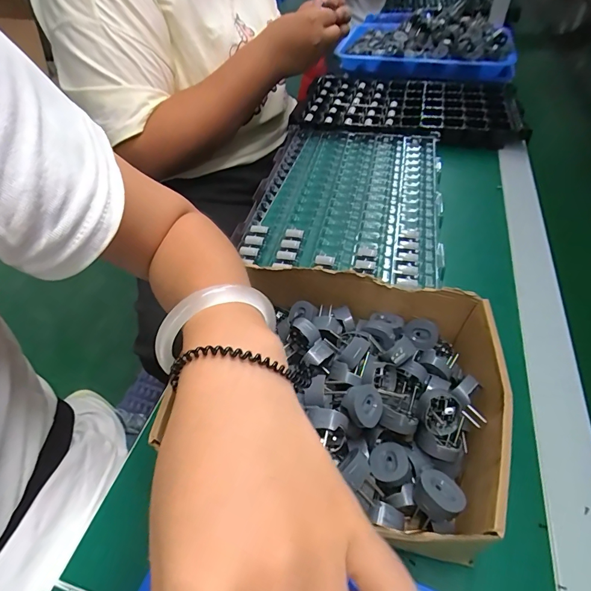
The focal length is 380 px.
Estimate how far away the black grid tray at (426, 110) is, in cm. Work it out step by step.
Edges: (293, 116), (529, 129)
Physical size: about 39.9 cm
Size in pixels = sqrt((529 - 293)^2 + (129 - 116)^2) = 236 px
Distance from the camera = focal length * physical size / size in pixels = 380 * 39.9 / 236 = 64.2 cm
